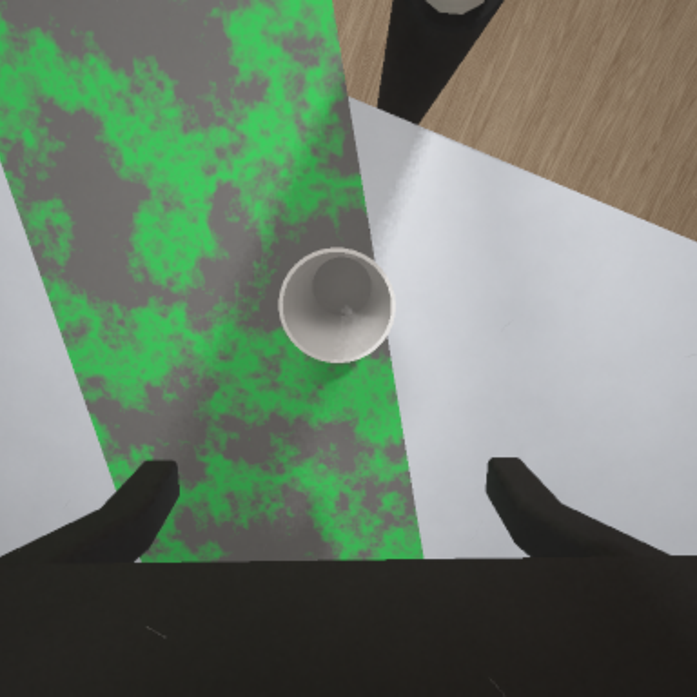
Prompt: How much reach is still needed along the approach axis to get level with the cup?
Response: 334 mm

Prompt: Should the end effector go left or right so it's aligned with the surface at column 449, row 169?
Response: Right

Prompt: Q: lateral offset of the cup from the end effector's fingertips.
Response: Right: 3 mm

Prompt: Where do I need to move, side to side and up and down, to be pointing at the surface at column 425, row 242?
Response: Right: 85 mm, then up: 53 mm

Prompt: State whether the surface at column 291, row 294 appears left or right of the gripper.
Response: Left

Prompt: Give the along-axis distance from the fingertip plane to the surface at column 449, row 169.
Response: 330 mm

